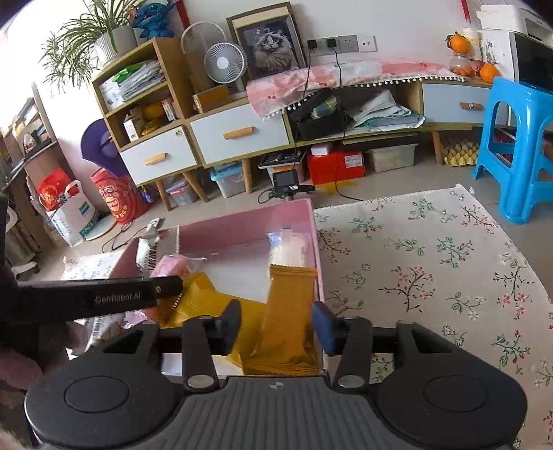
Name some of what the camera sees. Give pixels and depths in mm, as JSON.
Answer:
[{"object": "open cloth", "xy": [432, 270], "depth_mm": 221}, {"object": "box", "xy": [242, 222], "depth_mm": 307}, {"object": "orange-gold packet", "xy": [290, 312], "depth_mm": 177}, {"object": "pink packet", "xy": [173, 263], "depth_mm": 238}, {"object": "yellow packet", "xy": [207, 298], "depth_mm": 204}]

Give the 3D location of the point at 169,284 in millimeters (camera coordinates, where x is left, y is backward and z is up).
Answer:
(87, -192, -32)

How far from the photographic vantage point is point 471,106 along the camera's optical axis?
0.710m

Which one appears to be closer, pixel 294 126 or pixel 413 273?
pixel 413 273

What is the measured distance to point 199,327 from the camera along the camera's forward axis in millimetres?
85

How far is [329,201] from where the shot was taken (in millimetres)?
939

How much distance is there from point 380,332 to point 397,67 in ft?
3.431

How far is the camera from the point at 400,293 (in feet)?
0.707

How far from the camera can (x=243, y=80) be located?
3.136 feet

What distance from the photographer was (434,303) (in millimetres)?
195

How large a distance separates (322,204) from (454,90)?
741 millimetres

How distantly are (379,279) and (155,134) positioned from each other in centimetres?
107.5

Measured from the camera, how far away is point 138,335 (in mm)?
77

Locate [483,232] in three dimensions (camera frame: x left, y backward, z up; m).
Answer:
(-0.245, -0.234, 0.015)

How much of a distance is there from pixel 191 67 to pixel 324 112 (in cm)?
59.7

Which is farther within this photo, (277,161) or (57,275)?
(57,275)

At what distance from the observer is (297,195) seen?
102.0 centimetres

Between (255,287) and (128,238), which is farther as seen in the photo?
(128,238)
